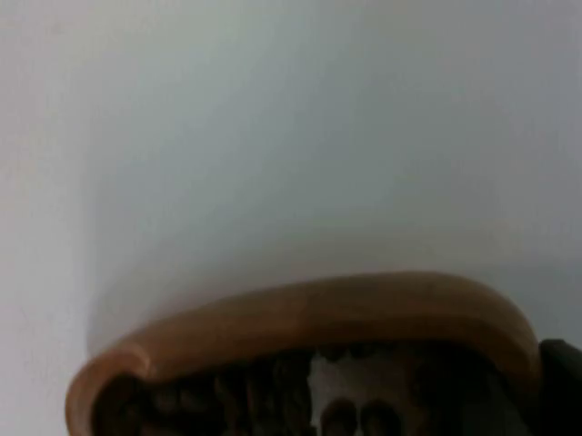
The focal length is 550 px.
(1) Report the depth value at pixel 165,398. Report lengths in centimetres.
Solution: 11.8 centimetres.
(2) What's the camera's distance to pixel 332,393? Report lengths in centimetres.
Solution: 11.7 centimetres.
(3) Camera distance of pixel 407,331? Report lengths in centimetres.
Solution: 10.9 centimetres.
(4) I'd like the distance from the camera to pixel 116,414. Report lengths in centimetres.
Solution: 11.9 centimetres.
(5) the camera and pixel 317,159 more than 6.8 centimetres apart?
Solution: Yes.
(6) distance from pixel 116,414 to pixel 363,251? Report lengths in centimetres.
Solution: 6.4 centimetres.
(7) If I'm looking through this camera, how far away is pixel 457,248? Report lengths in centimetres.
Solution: 12.3 centimetres.
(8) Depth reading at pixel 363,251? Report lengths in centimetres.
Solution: 12.3 centimetres.
